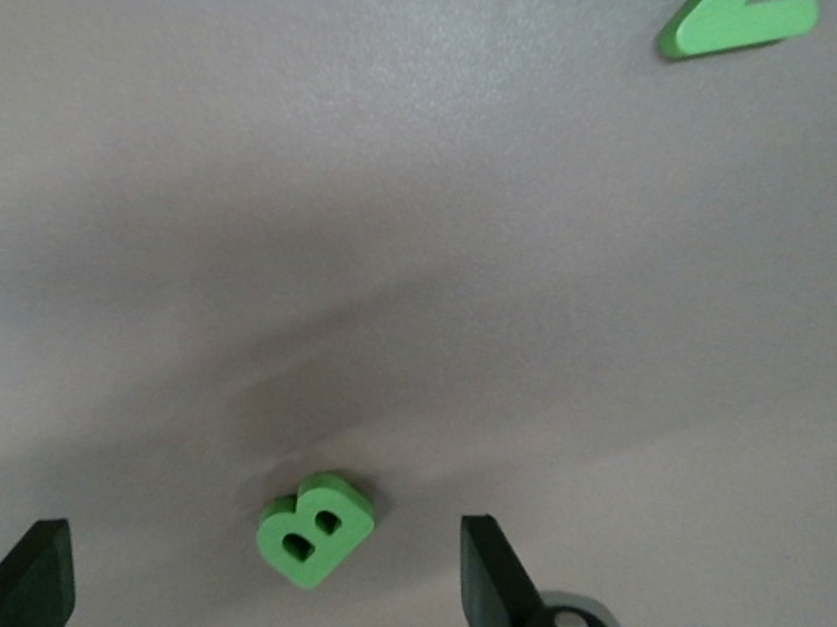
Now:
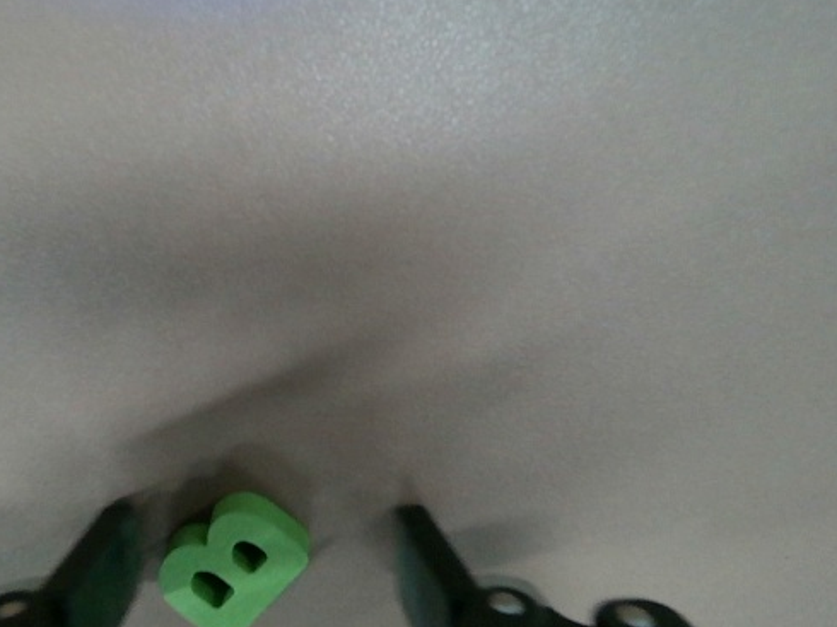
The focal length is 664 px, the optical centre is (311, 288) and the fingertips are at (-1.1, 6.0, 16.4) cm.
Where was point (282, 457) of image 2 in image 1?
[353, 445]
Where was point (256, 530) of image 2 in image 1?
[333, 502]
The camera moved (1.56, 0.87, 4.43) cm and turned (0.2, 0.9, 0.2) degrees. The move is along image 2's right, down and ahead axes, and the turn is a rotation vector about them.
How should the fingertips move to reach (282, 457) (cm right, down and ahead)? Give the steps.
Match in image 1: (353, 445)
Lens distortion: small
Without the rotation = (353, 445) rotated by (-0.2, -0.9, -0.2) degrees = (343, 447)
Disparity in x = 343 - 282 = 61 px
Pixels from centre = 343 - 311 = 32 px
Depth = (focal length · move right - pixels from centre · move ahead) / disparity = (664 · 1.56 - 32 · 4.43) / 61 = (1035.84 - 141.76) / 61 = 894.08 / 61 = 14.7 cm
Right of the camera = (x - centre x) · depth / focal length = (282 - 311) · 14.7 / 664 = -0.6 cm
Down from the camera = (y - centre y) · depth / focal length = (457 - 288) · 14.7 / 664 = 3.7 cm
Offset = (right, down, depth) - fingertips = (-0.6, 3.7, 14.7) - (-1.1, 6.0, 16.4) = (0.5, -2.3, -1.7) cm
Between the fingers? no
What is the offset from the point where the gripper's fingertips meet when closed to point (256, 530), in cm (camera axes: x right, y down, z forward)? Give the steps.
Match in image 1: (333, 502)
Lens distortion: small
Without the rotation = (333, 502) rotated by (-0.2, -0.9, -0.2) degrees = (323, 504)
Disparity in x = 323 - 256 = 67 px
Pixels from centre = 323 - 311 = 12 px
Depth = (focal length · move right - pixels from centre · move ahead) / disparity = (664 · 1.56 - 12 · 4.43) / 67 = (1035.84 - 53.16) / 67 = 982.68 / 67 = 14.7 cm
Right of the camera = (x - centre x) · depth / focal length = (256 - 311) · 14.7 / 664 = -1.2 cm
Down from the camera = (y - centre y) · depth / focal length = (530 - 288) · 14.7 / 664 = 5.4 cm
Offset = (right, down, depth) - fingertips = (-1.2, 5.4, 14.7) - (-1.1, 6.0, 16.4) = (-0.1, -0.6, -1.7) cm
Between the fingers? yes
